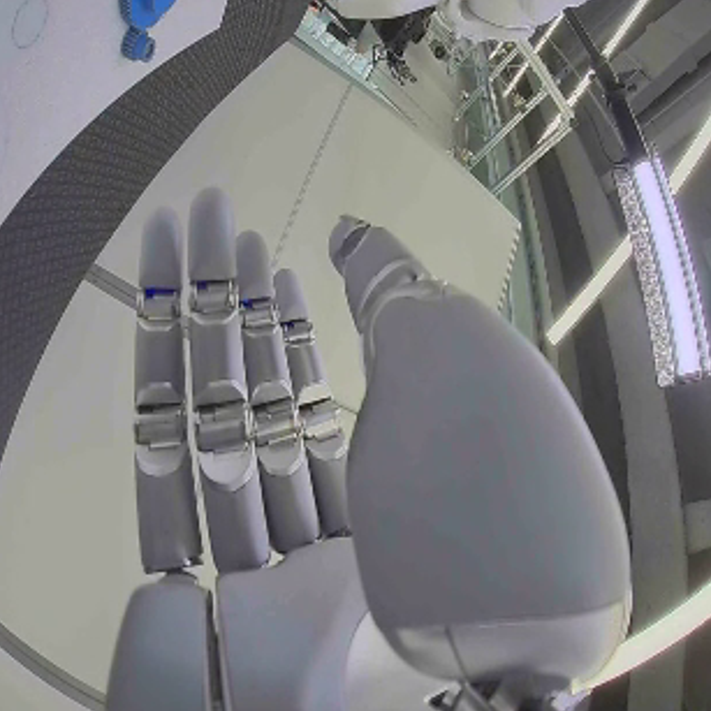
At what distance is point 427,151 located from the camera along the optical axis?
115.0cm

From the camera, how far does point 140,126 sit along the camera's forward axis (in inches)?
9.07

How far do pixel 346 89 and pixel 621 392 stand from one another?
7.186ft

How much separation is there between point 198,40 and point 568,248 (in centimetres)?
282.3

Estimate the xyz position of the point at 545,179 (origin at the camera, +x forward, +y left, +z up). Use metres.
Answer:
(2.548, -1.852, 1.394)

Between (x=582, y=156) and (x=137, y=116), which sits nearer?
(x=137, y=116)

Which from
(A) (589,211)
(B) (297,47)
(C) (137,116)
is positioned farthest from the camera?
(A) (589,211)

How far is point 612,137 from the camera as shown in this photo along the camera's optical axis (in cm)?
193.6

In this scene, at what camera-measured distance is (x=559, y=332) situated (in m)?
1.545

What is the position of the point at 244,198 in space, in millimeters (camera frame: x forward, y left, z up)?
(1084, 421, 469)

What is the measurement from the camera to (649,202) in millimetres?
413

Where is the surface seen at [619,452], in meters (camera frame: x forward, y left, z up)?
(1.566, -1.714, -0.524)

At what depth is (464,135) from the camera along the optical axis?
2.707m

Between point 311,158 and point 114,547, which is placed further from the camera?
point 311,158

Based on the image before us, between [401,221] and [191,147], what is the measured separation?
0.849 meters

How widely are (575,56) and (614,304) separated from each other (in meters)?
2.475

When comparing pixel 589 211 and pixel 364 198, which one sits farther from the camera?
pixel 589 211

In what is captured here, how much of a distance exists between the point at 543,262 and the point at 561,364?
29.71 inches

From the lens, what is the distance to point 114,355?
84.4cm

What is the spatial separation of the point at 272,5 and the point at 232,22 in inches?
4.57

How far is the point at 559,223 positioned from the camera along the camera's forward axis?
7.682 ft

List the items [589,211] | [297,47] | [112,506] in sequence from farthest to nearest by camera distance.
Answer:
[589,211], [297,47], [112,506]

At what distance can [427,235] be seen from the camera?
3.987 ft
